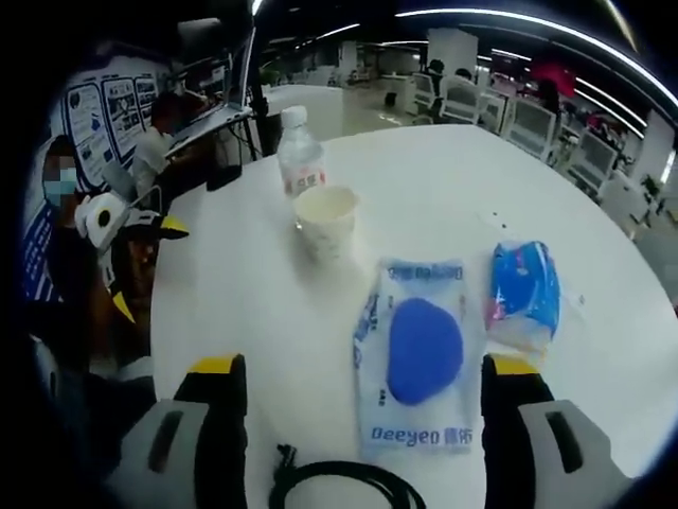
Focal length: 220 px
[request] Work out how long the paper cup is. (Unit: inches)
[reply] About 3.7 inches
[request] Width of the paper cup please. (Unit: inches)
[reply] About 2.4 inches
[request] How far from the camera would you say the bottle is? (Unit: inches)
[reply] About 9.3 inches
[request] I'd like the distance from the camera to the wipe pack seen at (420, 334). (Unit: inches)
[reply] About 8.2 inches
